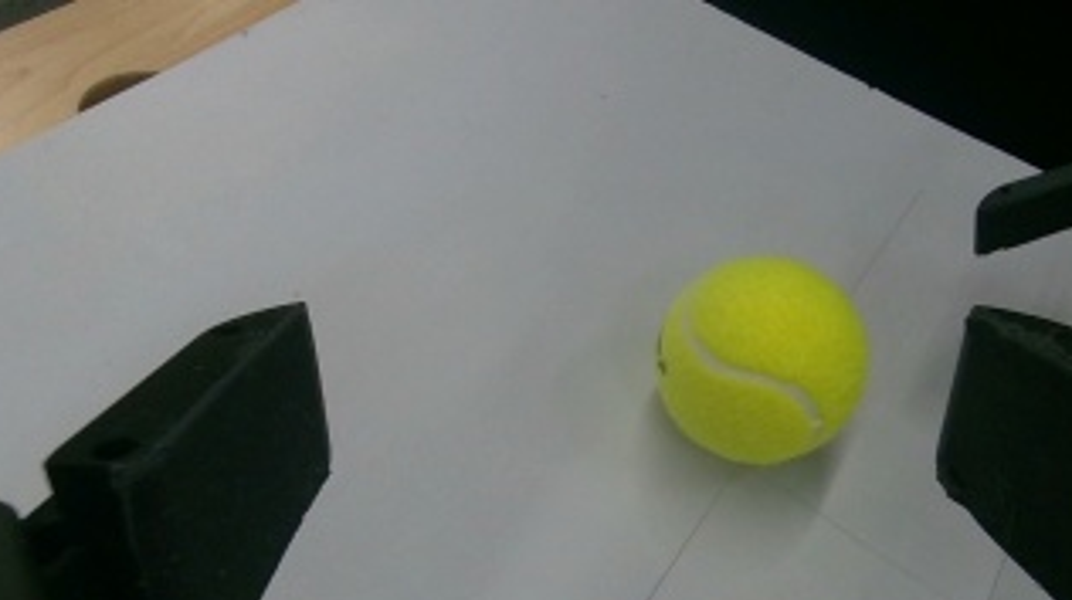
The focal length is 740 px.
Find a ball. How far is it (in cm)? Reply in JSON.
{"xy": [761, 361], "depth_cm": 21.0}
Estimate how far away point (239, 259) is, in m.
0.273
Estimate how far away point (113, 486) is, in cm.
6.3
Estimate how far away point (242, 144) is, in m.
0.304
